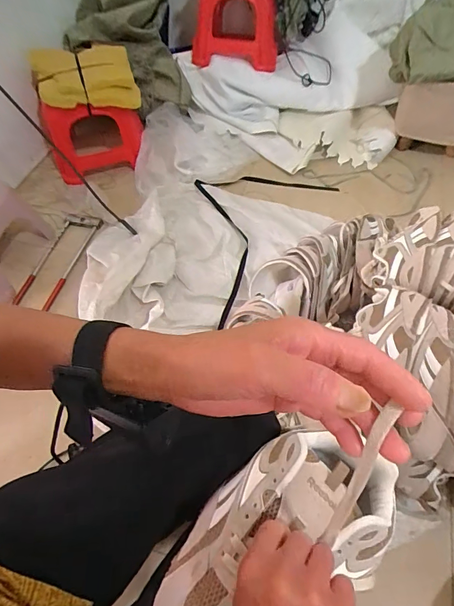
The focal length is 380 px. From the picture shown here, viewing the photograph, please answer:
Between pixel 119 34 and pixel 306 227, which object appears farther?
pixel 119 34

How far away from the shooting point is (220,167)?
1220 mm

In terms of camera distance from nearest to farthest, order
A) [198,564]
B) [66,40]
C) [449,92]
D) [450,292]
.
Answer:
1. [198,564]
2. [450,292]
3. [449,92]
4. [66,40]

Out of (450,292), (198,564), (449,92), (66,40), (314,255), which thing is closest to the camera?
(198,564)

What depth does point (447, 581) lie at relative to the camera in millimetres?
639

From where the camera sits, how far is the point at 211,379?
18.7 centimetres

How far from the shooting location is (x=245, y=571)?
9.53 inches

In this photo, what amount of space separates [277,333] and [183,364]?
52 millimetres

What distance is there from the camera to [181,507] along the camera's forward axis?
37.7 centimetres

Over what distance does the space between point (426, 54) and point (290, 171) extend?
484 millimetres

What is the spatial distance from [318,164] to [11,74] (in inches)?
37.72

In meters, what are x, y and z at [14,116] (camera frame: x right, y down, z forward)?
(-0.574, -0.501, 1.014)

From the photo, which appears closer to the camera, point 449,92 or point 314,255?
point 314,255

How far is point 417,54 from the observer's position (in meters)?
1.07

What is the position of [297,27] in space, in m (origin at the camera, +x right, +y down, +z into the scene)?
(0.264, -1.034, 1.411)

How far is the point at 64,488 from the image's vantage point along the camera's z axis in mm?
368

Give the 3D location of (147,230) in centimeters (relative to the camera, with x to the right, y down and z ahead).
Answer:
(-22.3, -20.4, 105.6)

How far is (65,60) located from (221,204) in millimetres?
633

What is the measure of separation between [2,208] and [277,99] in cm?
98.8

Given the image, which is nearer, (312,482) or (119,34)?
(312,482)

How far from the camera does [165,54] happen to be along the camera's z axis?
134.7cm

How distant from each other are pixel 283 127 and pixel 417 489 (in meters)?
1.19

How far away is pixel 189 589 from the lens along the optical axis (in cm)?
30.5
